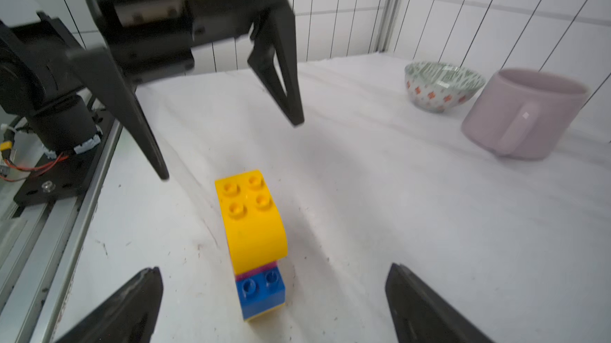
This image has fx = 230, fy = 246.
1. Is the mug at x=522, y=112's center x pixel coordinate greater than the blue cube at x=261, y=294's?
yes
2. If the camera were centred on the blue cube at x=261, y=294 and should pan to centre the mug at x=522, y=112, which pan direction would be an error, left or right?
left
